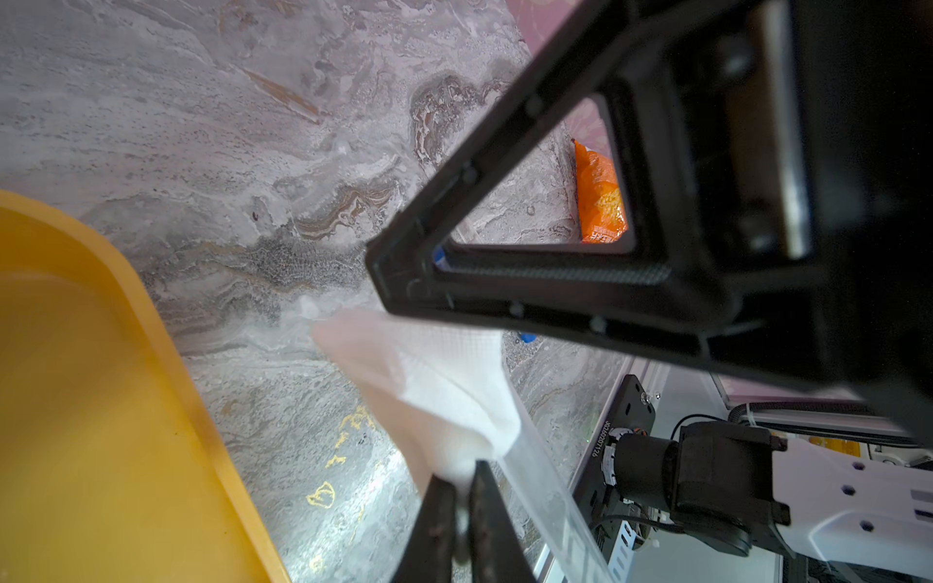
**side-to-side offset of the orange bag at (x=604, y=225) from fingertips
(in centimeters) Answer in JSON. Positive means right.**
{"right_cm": 16.3}

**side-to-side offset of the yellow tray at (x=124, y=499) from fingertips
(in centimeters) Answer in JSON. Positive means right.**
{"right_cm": -15.7}

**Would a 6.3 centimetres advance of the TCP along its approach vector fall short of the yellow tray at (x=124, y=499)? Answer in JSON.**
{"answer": false}

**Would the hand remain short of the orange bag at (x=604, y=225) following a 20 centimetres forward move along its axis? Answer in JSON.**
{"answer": true}

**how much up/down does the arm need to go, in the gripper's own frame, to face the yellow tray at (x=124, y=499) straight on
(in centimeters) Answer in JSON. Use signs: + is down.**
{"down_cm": 6.3}

